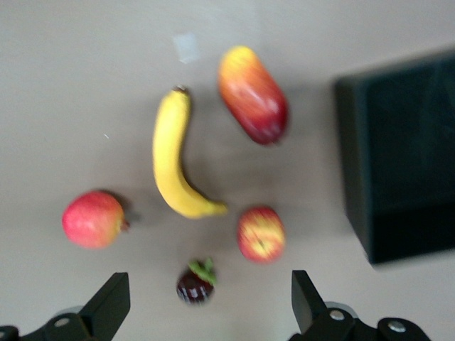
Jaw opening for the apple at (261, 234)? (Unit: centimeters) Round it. 7 centimeters
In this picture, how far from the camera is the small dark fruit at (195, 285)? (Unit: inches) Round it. 17 inches
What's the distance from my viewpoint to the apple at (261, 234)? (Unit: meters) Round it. 0.37 meters
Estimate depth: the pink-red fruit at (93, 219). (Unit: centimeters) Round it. 36 centimeters
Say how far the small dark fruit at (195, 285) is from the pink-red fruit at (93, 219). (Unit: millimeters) 184 millimeters
